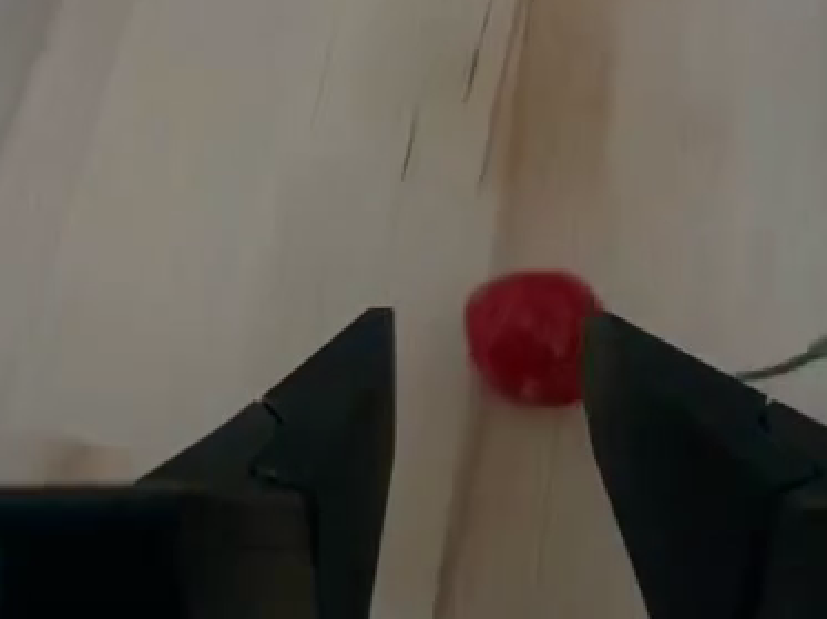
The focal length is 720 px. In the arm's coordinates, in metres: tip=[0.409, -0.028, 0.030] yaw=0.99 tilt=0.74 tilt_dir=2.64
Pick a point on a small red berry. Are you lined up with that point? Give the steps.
Small red berry: at (533, 338)
Where the gripper would land, going straight down: (486, 384)
Offset right in the image ≈ 0.009 m
Offset up in the image ≈ 0.007 m
Image right, in the arm's axes = (cos(yaw), sin(yaw)) = (cos(0.99), sin(0.99)) = (0.549, 0.836)
Image up, in the arm's axes = (-sin(yaw), cos(yaw)) = (-0.836, 0.549)
Move = offset right × image right + offset up × image up = 0.009 × (0.549, 0.836) + 0.007 × (-0.836, 0.549) = (-0.001, 0.011) m
Goal = tip + move = (0.409, -0.028) + (-0.001, 0.011) = (0.408, -0.017) m
Length of the move = √((-0.001)² + 0.011²) = 0.011 m
Lined up (within 0.02 m)? 0.011 < 0.02, so yes
